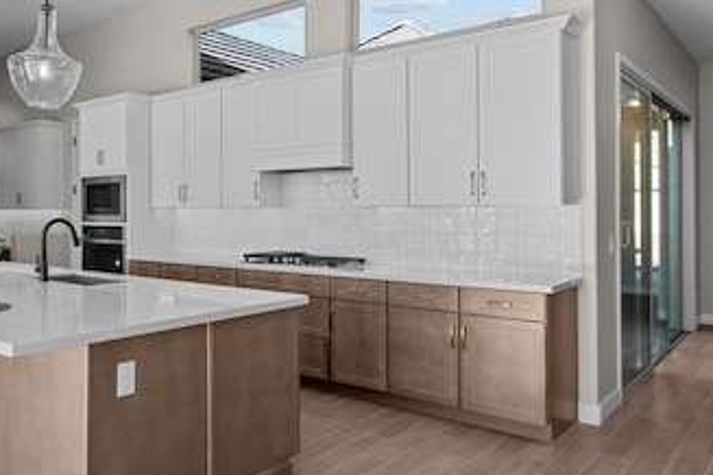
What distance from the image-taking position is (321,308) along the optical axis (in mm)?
4562

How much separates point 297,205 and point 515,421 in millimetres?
2426

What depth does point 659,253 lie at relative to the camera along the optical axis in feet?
19.9

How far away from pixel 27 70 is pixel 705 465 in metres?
3.88

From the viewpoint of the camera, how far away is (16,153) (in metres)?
7.27

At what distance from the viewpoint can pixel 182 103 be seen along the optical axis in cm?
576

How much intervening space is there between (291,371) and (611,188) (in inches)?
101

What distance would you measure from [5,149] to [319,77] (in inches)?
186

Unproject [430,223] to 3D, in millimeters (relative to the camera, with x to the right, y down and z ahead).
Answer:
(493, -107, 4880)

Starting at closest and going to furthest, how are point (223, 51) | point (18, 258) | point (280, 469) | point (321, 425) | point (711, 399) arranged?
point (280, 469)
point (321, 425)
point (711, 399)
point (223, 51)
point (18, 258)

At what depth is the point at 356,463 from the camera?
11.1 ft

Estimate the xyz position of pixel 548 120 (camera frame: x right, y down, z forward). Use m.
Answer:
(1.07, -0.68, 4.05)

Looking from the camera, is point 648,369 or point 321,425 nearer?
point 321,425

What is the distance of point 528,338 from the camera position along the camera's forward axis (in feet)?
12.6

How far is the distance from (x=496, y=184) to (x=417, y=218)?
2.70 ft

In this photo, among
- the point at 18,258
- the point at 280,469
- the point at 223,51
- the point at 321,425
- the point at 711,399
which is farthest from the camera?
the point at 18,258

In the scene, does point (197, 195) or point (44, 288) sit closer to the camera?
point (44, 288)

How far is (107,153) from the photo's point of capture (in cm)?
602

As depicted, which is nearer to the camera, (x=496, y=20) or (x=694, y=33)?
(x=496, y=20)

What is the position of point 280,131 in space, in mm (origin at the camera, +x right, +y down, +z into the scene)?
(-613, -830, 5097)

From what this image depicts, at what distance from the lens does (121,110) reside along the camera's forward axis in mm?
5905

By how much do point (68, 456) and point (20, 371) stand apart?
1.40ft

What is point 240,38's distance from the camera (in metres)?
5.88
